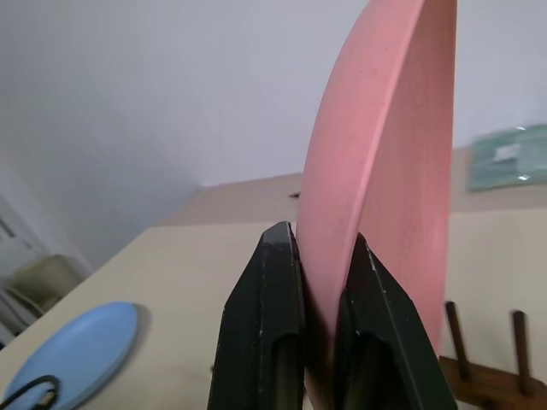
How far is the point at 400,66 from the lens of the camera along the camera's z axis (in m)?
0.063

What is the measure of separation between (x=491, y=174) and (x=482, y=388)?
0.352m

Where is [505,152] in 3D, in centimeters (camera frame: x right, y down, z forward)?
(36.0, -8.0, 50.9)

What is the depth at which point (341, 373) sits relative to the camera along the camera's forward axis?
61 mm

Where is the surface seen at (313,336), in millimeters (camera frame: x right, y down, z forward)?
(9, 25, 65)

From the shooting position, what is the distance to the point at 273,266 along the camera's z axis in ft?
0.218

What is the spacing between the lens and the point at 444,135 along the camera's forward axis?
0.617ft

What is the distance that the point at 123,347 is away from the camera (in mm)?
467

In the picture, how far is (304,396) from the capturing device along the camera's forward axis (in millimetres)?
63

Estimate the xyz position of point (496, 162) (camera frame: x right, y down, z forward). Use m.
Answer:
(0.341, -0.063, 0.502)

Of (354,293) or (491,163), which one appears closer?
(354,293)

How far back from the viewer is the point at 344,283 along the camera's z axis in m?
0.062

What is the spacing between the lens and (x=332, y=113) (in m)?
0.069

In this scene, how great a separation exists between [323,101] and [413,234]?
13.5 cm

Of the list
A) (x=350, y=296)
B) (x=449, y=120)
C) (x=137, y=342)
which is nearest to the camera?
(x=350, y=296)

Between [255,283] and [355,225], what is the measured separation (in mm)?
22

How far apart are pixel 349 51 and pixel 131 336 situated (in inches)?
20.25

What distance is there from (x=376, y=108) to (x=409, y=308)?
3.7 centimetres

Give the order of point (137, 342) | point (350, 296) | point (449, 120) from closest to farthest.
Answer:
point (350, 296) < point (449, 120) < point (137, 342)

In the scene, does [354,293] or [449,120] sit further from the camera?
[449,120]

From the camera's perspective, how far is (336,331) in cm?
6.2

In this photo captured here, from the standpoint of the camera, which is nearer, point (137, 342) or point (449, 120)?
point (449, 120)
